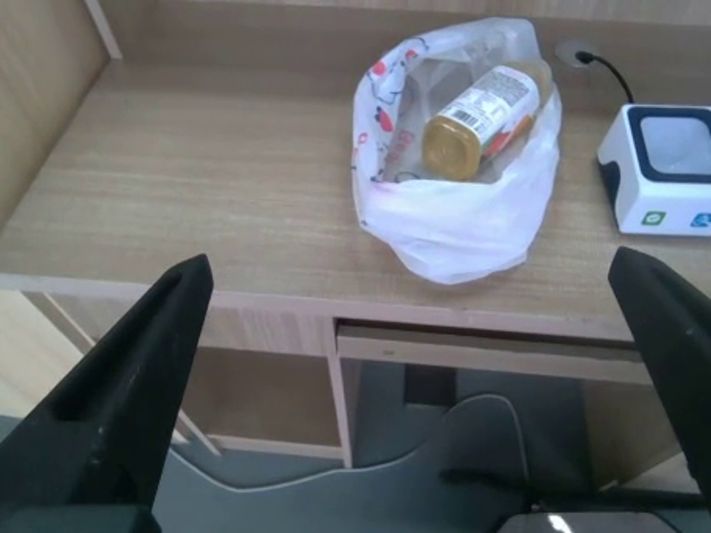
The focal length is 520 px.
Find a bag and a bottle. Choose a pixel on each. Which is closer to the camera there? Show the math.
Bag: at (457, 227), depth ≈ 41.4 cm
Bottle: at (488, 118), depth ≈ 49.9 cm
Comparison: 41.4 < 49.9
Closer: bag
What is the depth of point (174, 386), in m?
0.103
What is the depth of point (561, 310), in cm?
45.1
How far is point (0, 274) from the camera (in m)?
0.469
